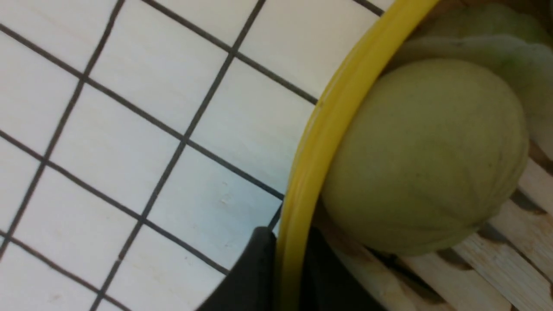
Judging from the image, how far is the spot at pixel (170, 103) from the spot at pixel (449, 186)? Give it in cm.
10.1

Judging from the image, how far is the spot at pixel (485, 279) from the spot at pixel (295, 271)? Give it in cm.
7.5

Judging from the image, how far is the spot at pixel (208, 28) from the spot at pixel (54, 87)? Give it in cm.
6.2

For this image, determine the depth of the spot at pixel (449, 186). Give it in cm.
8.1

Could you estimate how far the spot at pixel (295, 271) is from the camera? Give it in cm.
8.7

